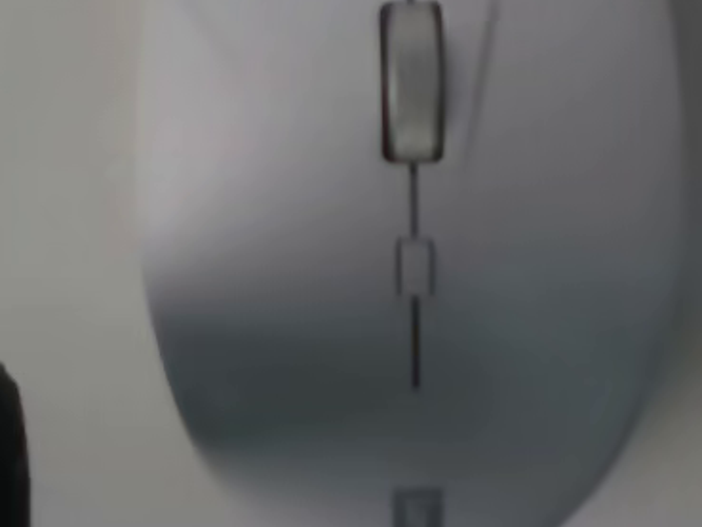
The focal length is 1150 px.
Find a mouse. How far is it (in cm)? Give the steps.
Location: (411, 122)
Edge pixels: (139, 205), (682, 205)
Span in pixels = 682 − 139 = 543 px
True span ≈ 6.2 cm
Depth = focal length × true span / span in pixels = 1150 × 6.2 / 543 = 13.1 cm
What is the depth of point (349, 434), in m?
0.132
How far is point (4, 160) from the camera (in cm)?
15.2
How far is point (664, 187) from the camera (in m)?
0.131
